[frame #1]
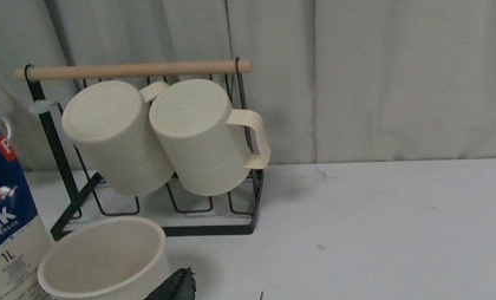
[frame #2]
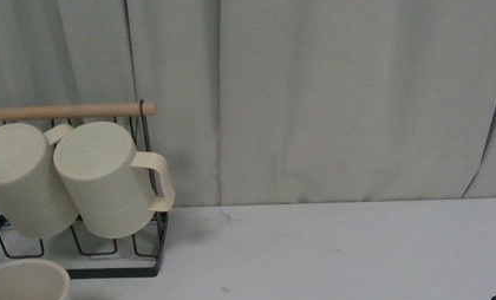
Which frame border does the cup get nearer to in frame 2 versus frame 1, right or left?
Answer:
left
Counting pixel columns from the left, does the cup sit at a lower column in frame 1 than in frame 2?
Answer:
no
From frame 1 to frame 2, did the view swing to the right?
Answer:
yes
